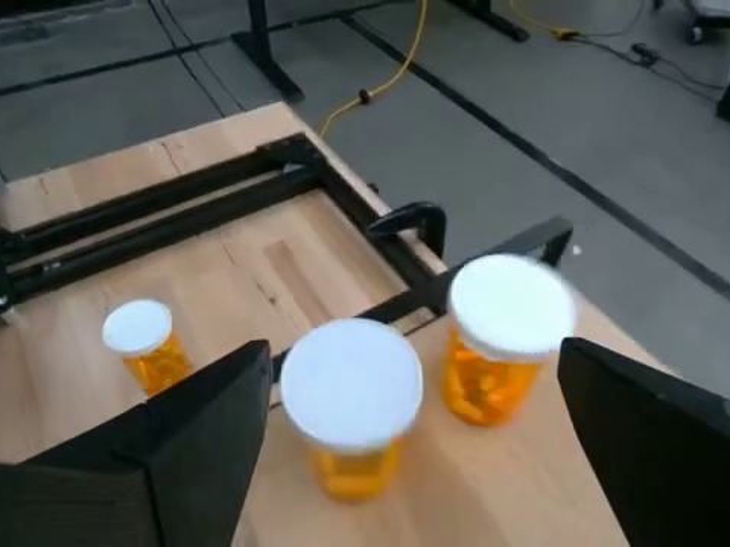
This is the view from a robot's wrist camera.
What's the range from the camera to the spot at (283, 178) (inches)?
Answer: Approximately 20.8 in.
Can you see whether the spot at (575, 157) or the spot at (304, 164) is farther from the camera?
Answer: The spot at (575, 157).
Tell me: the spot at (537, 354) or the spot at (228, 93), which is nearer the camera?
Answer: The spot at (537, 354).
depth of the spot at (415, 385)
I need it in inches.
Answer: Approximately 6.0 in.
